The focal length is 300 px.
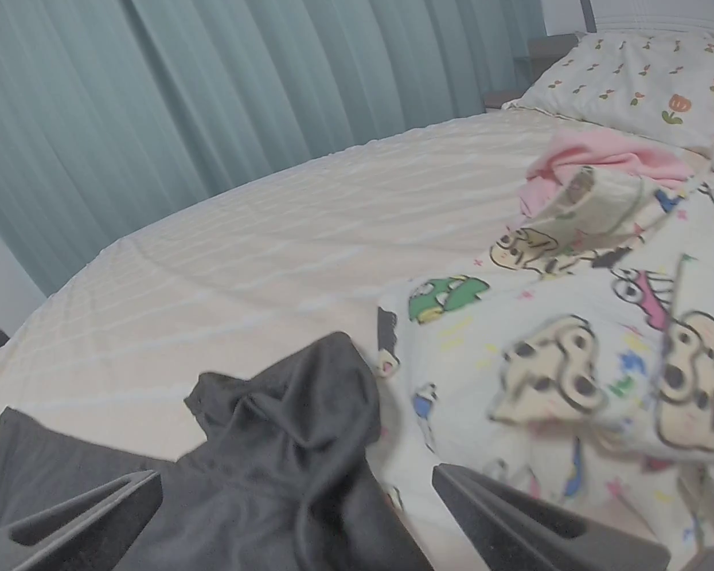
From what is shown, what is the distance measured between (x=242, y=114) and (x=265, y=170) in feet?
0.85

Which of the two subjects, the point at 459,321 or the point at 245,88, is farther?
the point at 245,88

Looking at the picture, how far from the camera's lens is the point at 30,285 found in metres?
1.36

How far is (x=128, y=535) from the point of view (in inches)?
1.80

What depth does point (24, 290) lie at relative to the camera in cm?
130.8

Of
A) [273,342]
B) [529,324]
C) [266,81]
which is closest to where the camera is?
[529,324]

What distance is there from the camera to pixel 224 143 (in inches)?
45.90

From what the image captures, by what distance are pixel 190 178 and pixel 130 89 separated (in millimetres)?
515

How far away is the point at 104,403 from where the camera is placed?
8.30 inches

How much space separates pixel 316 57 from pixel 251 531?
136.8 centimetres

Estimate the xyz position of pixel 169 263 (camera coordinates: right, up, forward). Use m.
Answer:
(-0.355, 0.051, 0.498)

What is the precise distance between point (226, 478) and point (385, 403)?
9.8 centimetres

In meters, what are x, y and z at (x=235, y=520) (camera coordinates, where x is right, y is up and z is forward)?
(-0.055, -0.117, 0.111)

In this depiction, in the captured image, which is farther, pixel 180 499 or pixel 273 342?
pixel 273 342

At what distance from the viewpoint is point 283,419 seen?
0.461 feet

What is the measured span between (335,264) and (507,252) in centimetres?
16.7

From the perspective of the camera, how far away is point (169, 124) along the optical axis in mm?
1069

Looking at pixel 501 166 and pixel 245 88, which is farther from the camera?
pixel 245 88

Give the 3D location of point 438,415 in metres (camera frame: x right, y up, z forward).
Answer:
(0.035, -0.051, 0.115)

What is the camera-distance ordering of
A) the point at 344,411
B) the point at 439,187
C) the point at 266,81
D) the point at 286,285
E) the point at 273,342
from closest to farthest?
the point at 344,411, the point at 273,342, the point at 286,285, the point at 439,187, the point at 266,81

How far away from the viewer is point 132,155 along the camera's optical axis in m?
1.12

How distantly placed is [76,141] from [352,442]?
1857mm

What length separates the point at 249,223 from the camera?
0.54 meters
